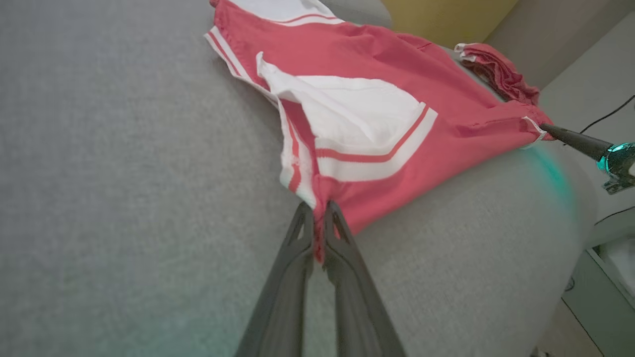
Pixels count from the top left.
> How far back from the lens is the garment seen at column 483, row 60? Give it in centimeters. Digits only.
42.2
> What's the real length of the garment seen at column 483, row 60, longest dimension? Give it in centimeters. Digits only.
18.5
